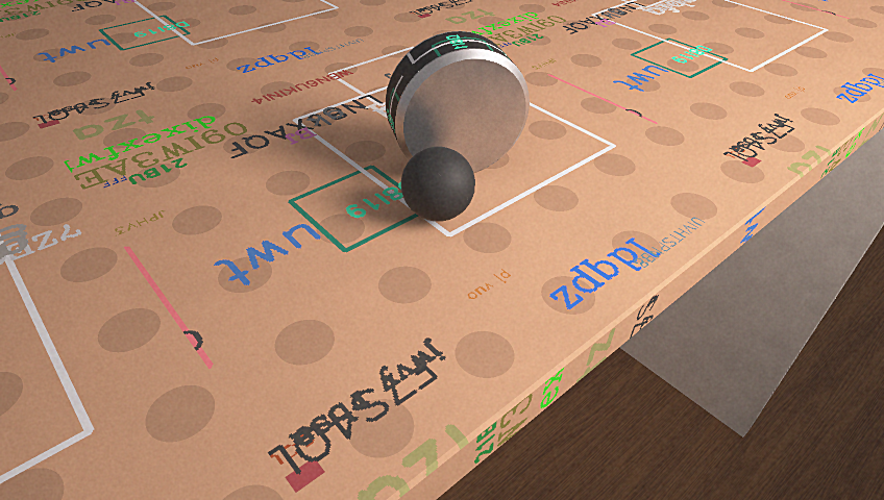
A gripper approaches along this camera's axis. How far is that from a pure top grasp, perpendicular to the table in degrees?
49 degrees.
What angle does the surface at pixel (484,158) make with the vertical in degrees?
0 degrees.
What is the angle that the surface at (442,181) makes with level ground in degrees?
52 degrees.
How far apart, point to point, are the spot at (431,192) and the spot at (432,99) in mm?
58mm.
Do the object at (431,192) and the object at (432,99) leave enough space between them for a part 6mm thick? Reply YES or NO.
YES.
